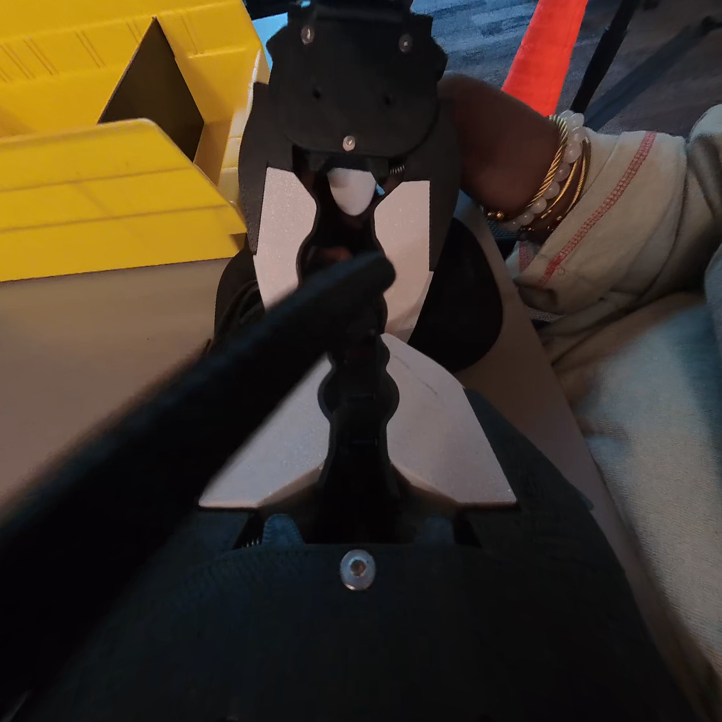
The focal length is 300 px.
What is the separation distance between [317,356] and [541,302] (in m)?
0.23

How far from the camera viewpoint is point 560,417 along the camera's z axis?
6.56 inches

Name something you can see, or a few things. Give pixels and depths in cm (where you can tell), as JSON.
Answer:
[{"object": "orange cone", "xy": [544, 50], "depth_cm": 95.0}, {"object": "blurred black cable", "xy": [234, 370]}, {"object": "yellow bin", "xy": [99, 194], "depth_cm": 17.5}]

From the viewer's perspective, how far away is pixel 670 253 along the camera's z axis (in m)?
0.21

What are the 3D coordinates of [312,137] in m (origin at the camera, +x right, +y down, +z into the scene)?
(-0.021, -0.098, 0.133)

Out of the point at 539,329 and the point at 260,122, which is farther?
the point at 539,329

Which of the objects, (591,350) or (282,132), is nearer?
(282,132)

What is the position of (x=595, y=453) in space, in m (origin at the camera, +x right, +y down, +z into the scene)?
(0.121, 0.047, 0.156)

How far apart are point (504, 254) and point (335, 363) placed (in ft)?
0.77

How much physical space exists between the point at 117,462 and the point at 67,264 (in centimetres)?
28.5

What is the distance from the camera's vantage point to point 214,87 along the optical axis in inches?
11.61

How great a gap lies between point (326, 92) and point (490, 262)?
14.0cm

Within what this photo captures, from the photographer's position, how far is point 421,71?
12.6 centimetres

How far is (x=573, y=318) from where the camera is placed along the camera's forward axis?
10.24 inches

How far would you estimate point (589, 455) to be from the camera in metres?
0.16

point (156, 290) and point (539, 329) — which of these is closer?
point (156, 290)

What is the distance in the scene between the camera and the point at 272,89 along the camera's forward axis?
0.13 m

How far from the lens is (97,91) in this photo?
289 mm
